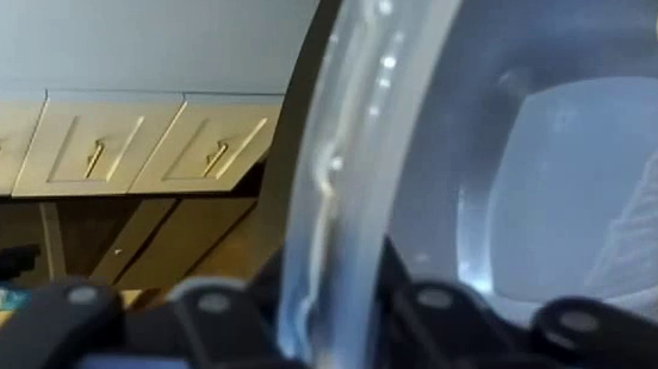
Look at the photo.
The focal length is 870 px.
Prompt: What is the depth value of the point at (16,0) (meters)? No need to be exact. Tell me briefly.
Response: Looks like 1.7 m.

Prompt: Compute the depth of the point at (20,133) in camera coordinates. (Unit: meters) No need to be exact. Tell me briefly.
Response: That's 1.8 m.

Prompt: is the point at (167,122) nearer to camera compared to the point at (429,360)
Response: no

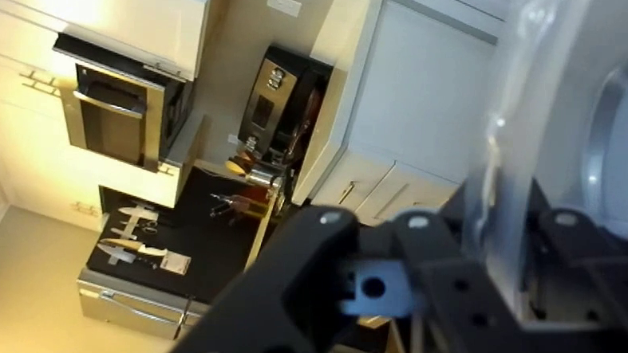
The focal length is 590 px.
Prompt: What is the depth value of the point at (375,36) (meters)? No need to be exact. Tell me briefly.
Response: Looks like 2.2 m.

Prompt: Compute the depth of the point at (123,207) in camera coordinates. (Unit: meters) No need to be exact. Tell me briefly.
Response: That's 4.4 m.

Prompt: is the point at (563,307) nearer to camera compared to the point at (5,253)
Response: yes

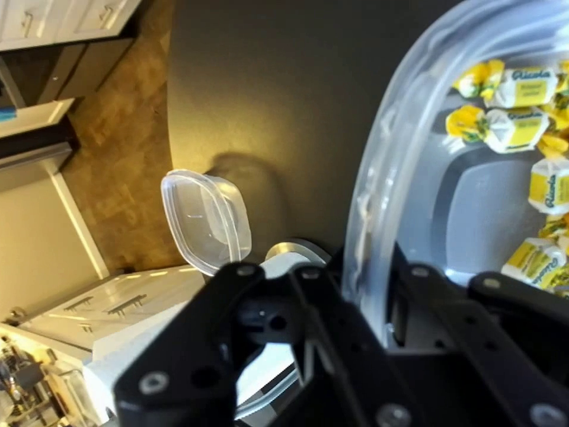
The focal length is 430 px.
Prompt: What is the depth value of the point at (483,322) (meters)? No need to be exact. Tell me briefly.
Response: Looks like 0.1 m.

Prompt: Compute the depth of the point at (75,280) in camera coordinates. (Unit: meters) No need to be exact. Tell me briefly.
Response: That's 3.4 m.

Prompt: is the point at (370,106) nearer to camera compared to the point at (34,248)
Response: yes

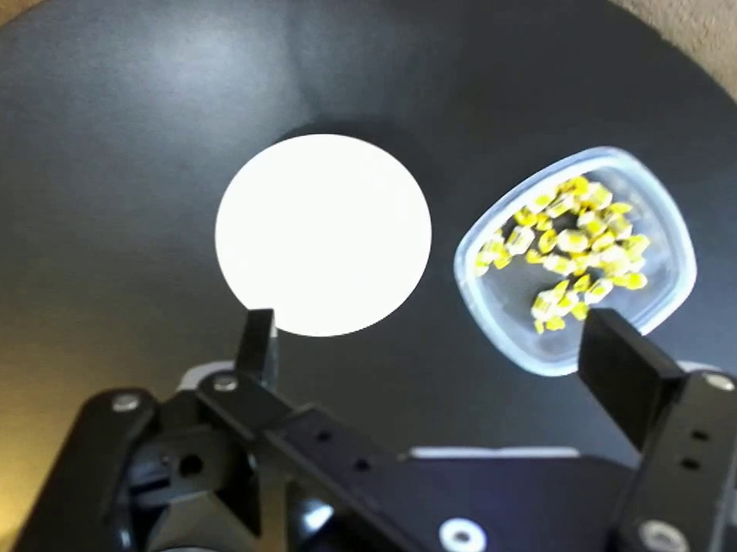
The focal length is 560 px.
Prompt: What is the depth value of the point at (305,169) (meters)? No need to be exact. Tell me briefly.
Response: Looks like 0.5 m.

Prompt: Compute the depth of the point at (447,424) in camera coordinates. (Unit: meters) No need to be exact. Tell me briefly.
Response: That's 0.6 m.

